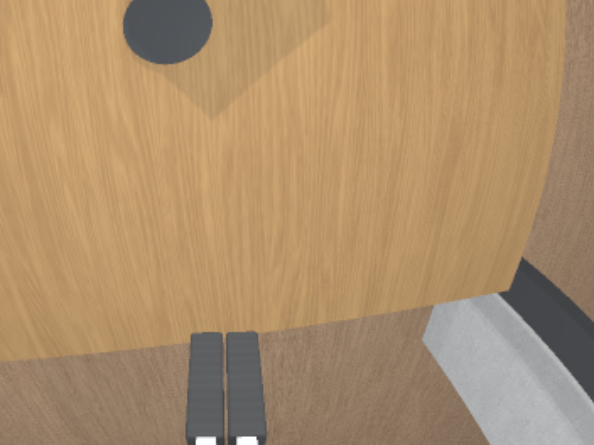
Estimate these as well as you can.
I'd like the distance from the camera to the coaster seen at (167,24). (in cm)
30.2 centimetres.
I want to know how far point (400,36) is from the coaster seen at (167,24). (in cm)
25.5 centimetres.
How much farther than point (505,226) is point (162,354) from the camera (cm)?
67.1 centimetres.
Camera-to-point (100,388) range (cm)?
121.4 centimetres.
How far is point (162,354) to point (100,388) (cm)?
35.2 centimetres.
